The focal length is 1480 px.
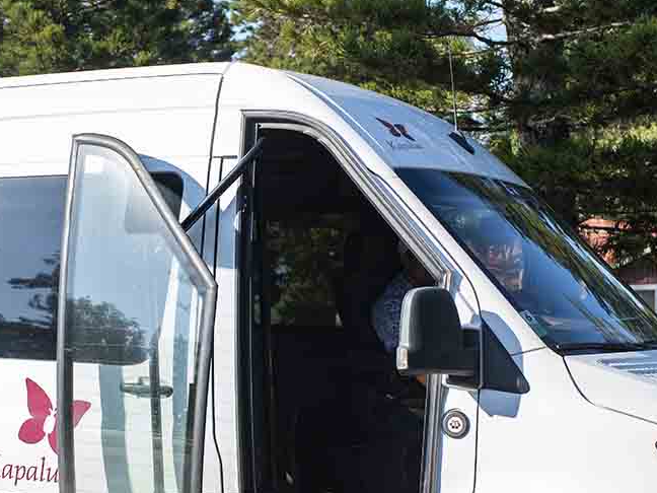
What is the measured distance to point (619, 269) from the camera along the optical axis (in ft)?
69.5

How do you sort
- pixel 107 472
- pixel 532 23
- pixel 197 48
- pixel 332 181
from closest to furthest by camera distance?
pixel 107 472 → pixel 332 181 → pixel 532 23 → pixel 197 48

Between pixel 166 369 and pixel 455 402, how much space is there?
1.13 meters

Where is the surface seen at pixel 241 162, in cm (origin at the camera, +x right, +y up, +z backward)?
(-34, 33, -584)

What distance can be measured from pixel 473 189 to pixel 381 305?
0.76 m

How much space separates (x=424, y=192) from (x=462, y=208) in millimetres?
184

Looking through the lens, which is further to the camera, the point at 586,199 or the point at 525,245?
the point at 586,199

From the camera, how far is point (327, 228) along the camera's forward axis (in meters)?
7.48

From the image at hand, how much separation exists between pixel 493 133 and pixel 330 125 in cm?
1338

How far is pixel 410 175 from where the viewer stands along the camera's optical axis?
600cm

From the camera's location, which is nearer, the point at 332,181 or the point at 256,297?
the point at 256,297

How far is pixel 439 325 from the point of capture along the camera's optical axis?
5369 millimetres

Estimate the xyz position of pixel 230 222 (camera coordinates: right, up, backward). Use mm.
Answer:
(-394, 96, -5950)

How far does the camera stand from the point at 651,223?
19456 millimetres

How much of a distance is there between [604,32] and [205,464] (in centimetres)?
1362

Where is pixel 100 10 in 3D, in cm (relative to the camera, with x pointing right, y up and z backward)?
(-587, 607, -3820)

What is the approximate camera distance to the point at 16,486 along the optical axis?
20.6ft

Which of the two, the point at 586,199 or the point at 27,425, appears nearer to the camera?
the point at 27,425

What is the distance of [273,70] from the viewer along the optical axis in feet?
21.0

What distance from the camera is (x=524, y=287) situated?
581 cm

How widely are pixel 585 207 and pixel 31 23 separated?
20550mm

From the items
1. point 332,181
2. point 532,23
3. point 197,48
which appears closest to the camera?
point 332,181

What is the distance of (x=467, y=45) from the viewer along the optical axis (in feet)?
63.0
